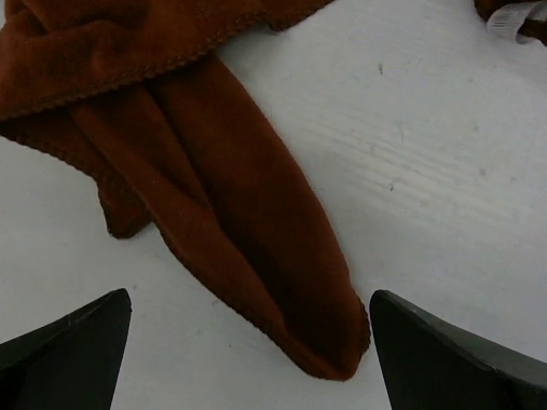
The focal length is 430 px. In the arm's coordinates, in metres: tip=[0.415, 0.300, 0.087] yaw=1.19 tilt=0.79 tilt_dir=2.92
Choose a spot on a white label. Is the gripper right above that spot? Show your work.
White label: at (509, 18)
Going straight down, the gripper lands at: (270, 273)
Offset right in the picture ≈ 0.096 m
Offset up in the picture ≈ 0.105 m
Picture right, in the arm's axes = (cos(yaw), sin(yaw)) = (cos(1.19), sin(1.19)) = (0.372, 0.928)
Picture up, in the arm's axes = (-sin(yaw), cos(yaw)) = (-0.928, 0.372)
Move = offset right × picture right + offset up × picture up = 0.096 × (0.372, 0.928) + 0.105 × (-0.928, 0.372) = (-0.062, 0.128) m
Target = tip + move = (0.415, 0.300) + (-0.062, 0.128) = (0.353, 0.428) m
Distance to move = √((-0.062)² + 0.128²) = 0.142 m
Lined up (within 0.02 m)? 0.142 ≥ 0.02, so no
